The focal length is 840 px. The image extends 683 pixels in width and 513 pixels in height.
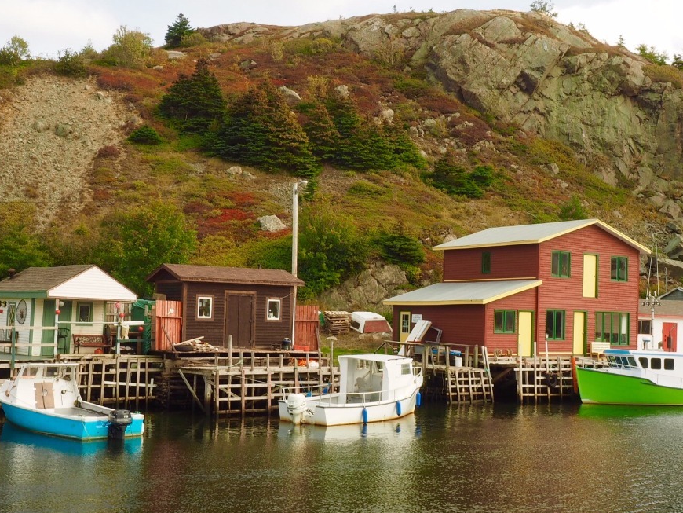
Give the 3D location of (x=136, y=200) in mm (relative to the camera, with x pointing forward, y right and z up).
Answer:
(75239, -18146, 4921)

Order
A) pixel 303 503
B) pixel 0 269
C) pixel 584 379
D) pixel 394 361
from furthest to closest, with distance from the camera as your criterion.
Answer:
pixel 0 269 → pixel 584 379 → pixel 394 361 → pixel 303 503

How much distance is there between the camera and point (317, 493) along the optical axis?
913 inches

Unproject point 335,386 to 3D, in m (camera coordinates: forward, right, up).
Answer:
(40.46, -0.27, -6.31)

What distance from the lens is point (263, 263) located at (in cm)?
6411

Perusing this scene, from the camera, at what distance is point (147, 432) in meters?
33.4

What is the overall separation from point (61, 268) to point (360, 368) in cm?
1590

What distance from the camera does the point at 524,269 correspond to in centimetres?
4916

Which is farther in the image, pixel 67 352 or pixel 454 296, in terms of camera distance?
pixel 454 296

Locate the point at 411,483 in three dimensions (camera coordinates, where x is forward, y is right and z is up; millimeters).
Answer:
(24633, 2086, -6727)

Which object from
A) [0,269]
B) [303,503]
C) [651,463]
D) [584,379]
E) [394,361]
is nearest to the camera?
[303,503]

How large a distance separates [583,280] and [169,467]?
31.3 m

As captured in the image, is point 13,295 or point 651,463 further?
point 13,295

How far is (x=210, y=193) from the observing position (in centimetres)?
7809

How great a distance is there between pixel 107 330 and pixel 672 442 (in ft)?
88.2

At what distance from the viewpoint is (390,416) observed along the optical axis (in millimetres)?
37510

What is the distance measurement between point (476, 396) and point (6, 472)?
88.7 feet

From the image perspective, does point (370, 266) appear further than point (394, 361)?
Yes

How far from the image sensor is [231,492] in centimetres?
2329

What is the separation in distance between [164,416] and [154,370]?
345 centimetres

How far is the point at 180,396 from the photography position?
40878mm

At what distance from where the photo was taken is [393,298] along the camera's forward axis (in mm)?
53676

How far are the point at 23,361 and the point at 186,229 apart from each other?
26.5m
